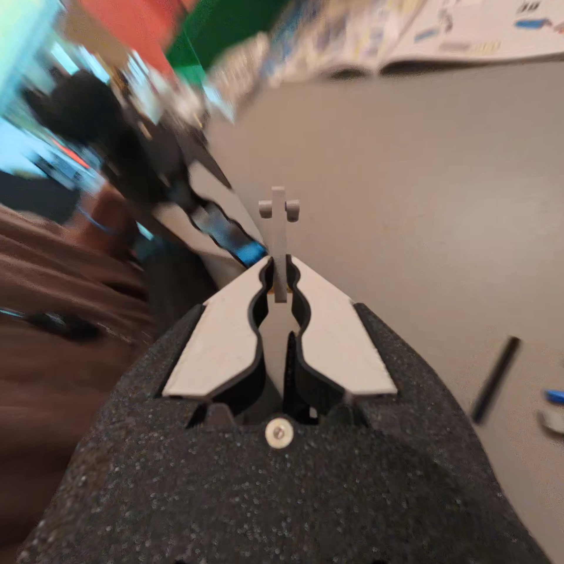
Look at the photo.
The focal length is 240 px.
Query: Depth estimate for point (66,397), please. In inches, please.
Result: Point (66,397) sits about 9.1 in away.
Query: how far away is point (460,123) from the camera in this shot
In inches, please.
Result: It's roughly 7.2 in from the lens.
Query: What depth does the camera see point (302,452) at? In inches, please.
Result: 1.9 in from the camera.
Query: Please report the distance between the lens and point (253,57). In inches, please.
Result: 15.1 in, roughly.
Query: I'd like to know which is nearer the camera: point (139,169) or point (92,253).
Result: Point (139,169) is the nearer one.
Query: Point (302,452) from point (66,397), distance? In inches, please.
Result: Around 11.4 in.
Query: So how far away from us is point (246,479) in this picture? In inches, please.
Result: Approximately 1.8 in.
